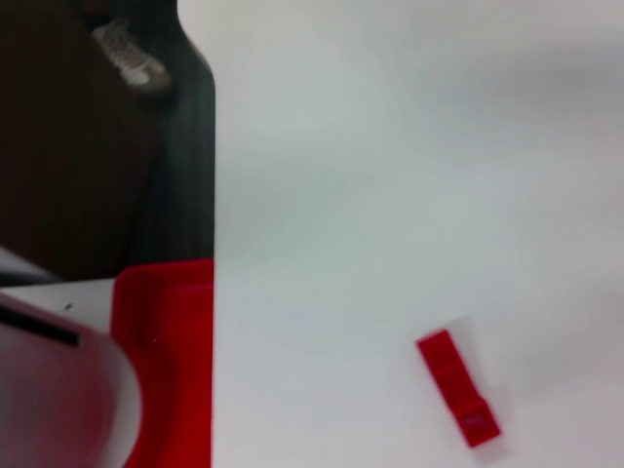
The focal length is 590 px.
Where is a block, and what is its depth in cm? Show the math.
Position in the image: (458, 389)
Edge pixels: (442, 396), (472, 380)
Span in the image = sqrt((472 - 442)^2 + (396 - 380)^2) = 34 px
Actual span ≈ 1.5 cm
Depth = focal length * actual span / span in the image = 590 * 1.5 / 34 = 26.0 cm
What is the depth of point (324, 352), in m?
0.285
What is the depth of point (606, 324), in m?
0.270
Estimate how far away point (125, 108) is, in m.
1.116
